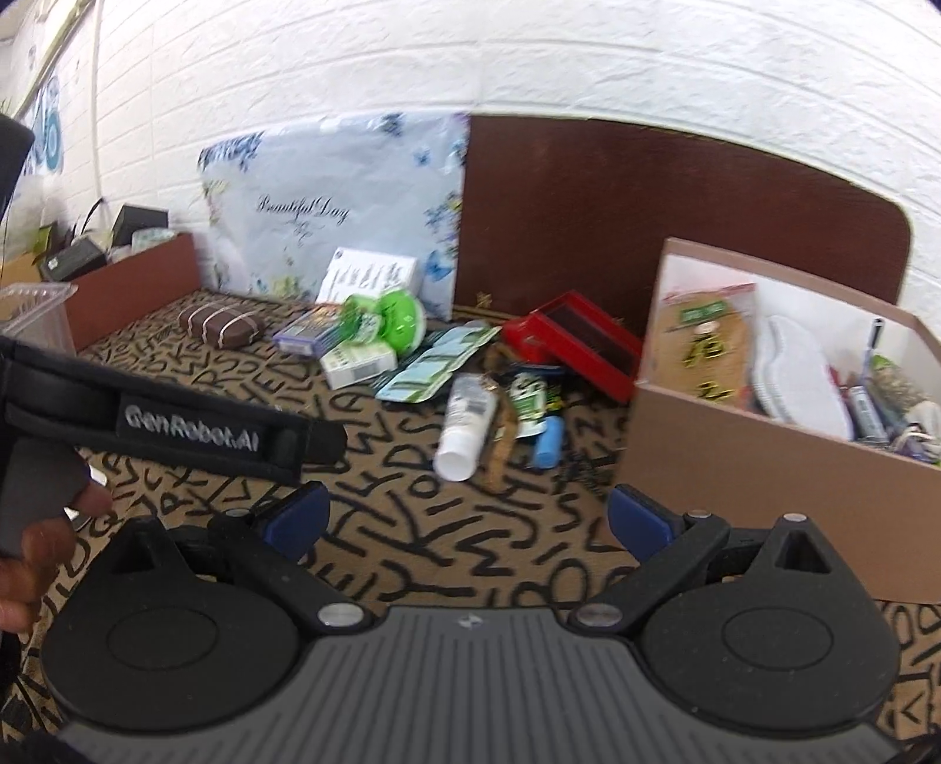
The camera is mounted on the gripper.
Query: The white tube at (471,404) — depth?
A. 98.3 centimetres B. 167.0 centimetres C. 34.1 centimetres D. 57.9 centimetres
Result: C
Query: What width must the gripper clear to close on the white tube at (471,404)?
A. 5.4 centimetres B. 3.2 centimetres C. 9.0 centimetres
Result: B
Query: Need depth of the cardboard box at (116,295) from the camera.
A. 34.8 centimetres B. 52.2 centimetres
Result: B
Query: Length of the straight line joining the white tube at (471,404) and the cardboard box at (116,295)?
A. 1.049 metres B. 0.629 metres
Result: B
